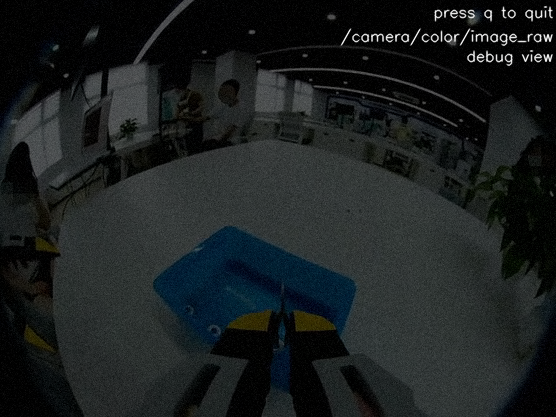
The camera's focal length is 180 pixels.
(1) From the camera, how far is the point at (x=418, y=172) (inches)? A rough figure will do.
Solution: 71 inches.
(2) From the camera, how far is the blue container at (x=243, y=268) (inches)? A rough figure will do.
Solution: 9 inches.
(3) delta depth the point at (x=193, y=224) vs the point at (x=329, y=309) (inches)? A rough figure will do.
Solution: 5 inches.
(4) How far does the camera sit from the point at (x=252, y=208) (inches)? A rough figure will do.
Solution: 14 inches.
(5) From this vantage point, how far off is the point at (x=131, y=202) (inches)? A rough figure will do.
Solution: 14 inches.
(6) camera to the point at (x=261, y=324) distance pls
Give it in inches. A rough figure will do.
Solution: 3 inches.
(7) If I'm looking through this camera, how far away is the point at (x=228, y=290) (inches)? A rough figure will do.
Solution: 8 inches.
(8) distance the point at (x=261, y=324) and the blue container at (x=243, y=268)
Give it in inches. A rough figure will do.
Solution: 6 inches.
